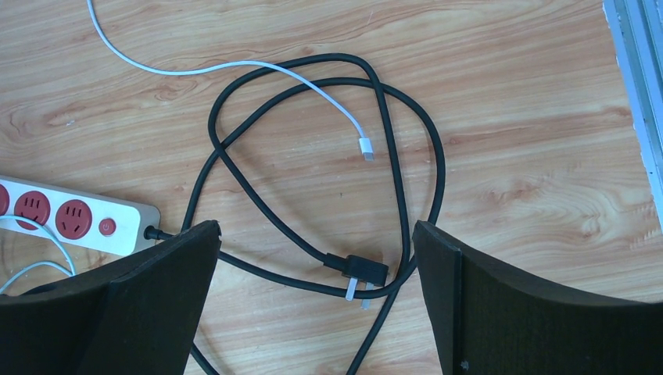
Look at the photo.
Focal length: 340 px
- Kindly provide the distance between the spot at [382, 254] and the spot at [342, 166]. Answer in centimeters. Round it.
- 9cm
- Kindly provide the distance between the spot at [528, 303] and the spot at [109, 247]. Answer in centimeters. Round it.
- 34cm
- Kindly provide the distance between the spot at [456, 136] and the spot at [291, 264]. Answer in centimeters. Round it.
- 19cm
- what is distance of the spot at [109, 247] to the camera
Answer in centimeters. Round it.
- 30cm
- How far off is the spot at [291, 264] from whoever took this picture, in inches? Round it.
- 12in
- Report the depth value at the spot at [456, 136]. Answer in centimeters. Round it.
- 30cm
